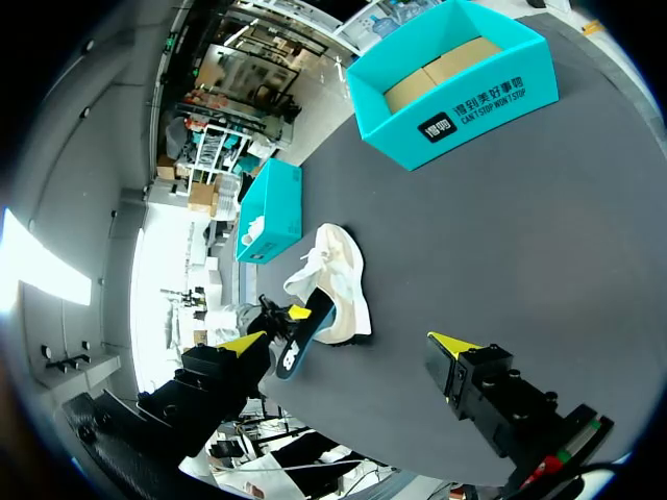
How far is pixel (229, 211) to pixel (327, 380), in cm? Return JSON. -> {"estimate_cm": 279.9}
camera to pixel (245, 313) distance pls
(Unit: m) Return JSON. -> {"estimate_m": 0.473}
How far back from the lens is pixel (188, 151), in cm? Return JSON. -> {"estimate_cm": 269.3}
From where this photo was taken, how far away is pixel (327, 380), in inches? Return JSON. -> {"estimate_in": 21.1}
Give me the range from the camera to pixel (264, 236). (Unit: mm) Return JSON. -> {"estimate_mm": 670}
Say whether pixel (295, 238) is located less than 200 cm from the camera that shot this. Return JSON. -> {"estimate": true}
